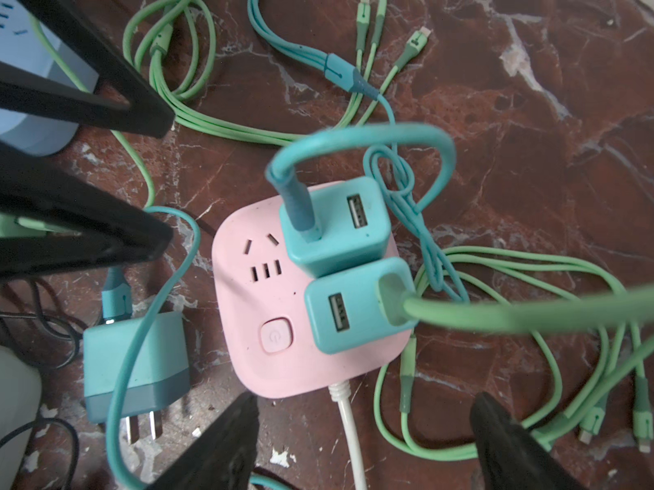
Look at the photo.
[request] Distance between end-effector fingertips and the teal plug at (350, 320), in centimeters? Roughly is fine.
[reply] 3
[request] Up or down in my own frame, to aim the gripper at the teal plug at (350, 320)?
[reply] up
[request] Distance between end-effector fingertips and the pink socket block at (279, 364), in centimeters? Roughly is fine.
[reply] 6
